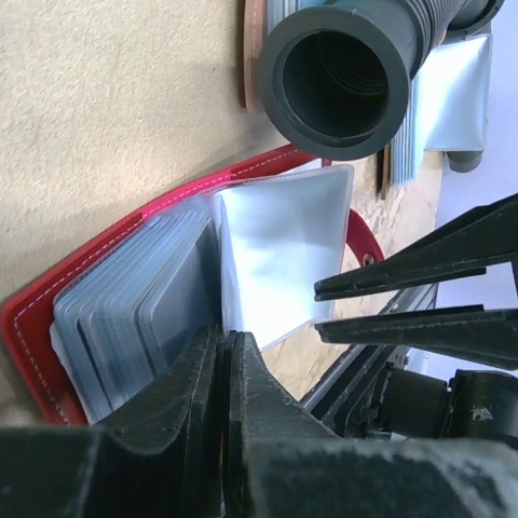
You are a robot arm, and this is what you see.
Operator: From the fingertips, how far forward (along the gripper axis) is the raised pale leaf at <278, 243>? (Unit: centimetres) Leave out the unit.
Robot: 5.5
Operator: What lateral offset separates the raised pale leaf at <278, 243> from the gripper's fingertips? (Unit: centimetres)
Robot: 1.9 right
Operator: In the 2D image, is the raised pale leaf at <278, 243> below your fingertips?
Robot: no
